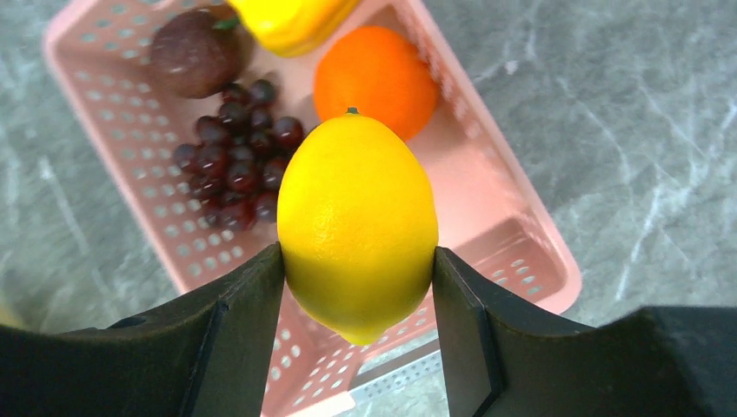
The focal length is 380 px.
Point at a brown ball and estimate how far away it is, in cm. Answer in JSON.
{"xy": [195, 56], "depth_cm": 25.3}
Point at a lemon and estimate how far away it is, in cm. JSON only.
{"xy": [356, 208], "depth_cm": 12.0}
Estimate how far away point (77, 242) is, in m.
0.35
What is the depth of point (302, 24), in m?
0.23
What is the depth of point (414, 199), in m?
0.13
